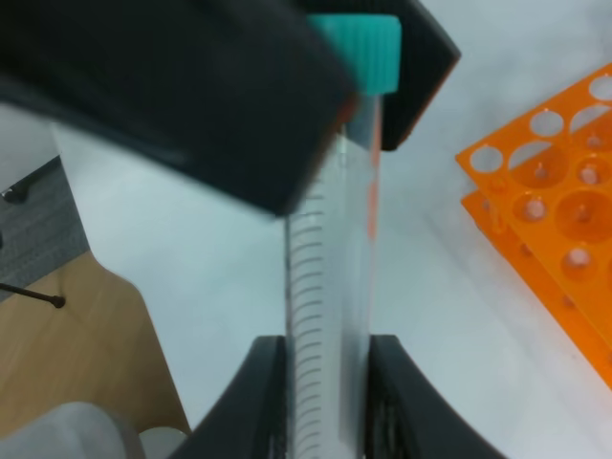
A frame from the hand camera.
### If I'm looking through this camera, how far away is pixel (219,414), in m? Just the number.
0.078

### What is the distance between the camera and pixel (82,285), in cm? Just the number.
135.1

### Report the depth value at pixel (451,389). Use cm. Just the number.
31.5

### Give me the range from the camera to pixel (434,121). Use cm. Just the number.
37.8

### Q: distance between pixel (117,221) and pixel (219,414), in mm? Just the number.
365

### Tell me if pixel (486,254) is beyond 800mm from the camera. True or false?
False.

